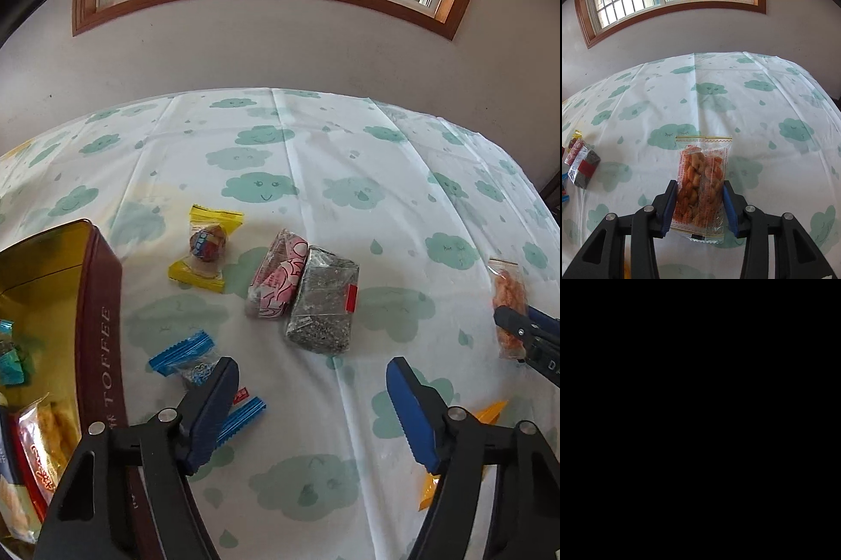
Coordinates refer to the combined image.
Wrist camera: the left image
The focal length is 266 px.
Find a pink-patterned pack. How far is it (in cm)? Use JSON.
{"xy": [279, 275], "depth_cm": 15.0}
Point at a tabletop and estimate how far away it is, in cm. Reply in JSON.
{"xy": [316, 171], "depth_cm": 24.8}
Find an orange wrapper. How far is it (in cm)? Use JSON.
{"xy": [488, 413], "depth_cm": 13.5}
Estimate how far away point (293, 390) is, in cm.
15.2
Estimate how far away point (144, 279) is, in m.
0.16
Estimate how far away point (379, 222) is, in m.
0.23
